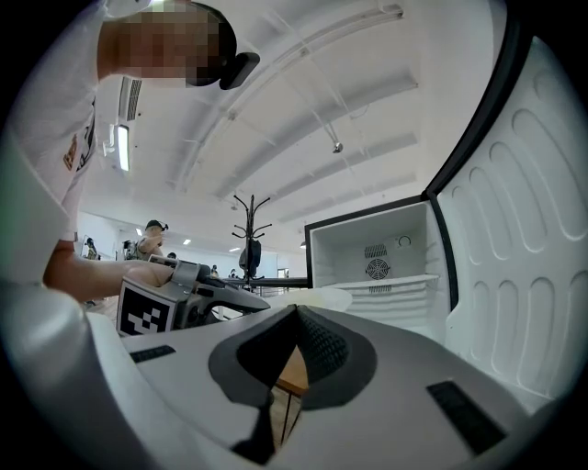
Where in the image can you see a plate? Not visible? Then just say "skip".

(317, 299)

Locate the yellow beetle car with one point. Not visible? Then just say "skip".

skip

